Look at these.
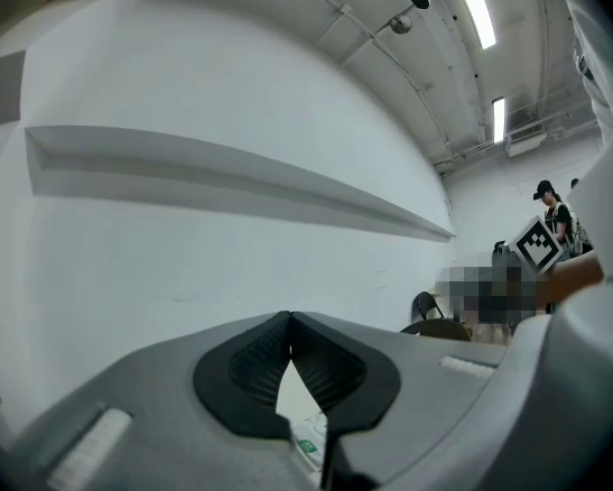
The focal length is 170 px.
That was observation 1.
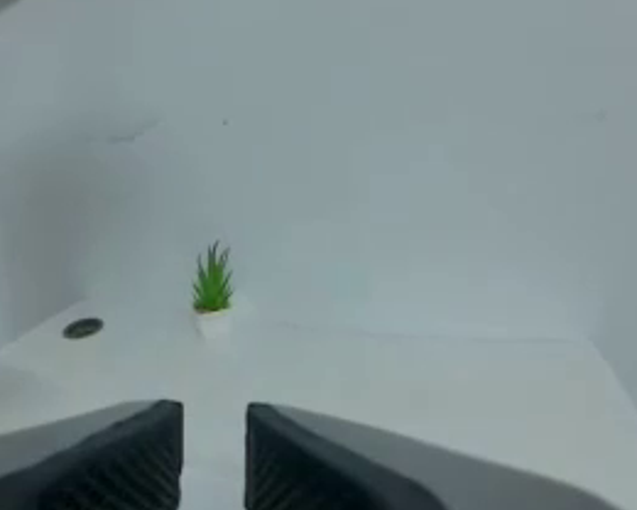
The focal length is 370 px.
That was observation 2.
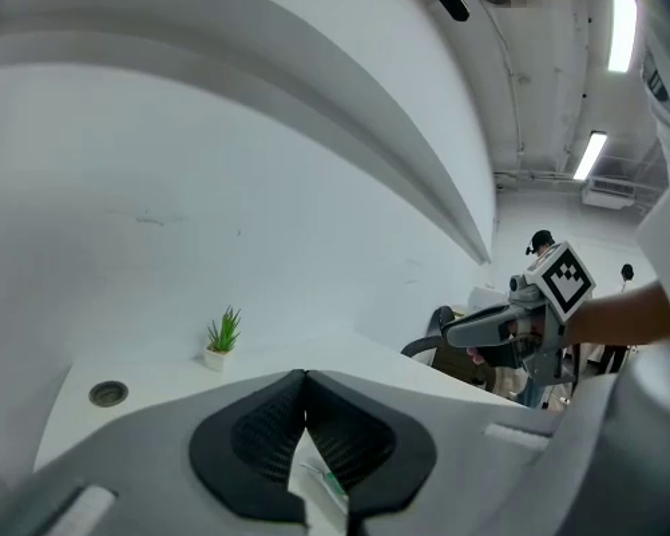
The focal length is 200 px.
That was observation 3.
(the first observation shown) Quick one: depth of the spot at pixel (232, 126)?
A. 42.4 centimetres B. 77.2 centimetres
A
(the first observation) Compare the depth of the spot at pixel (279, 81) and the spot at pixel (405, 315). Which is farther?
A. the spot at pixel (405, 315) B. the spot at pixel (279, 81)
A
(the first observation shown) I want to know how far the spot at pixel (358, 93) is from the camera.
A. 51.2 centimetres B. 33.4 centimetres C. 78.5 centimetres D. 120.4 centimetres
D
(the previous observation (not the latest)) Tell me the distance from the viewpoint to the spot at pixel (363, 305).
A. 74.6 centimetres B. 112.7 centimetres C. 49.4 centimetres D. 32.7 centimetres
C
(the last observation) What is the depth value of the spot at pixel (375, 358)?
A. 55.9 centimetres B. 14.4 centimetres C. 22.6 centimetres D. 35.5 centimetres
A
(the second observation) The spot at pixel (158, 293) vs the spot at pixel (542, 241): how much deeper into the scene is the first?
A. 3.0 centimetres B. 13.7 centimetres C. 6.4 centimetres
B
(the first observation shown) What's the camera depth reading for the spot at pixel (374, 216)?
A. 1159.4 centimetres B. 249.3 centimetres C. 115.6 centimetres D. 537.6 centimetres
C
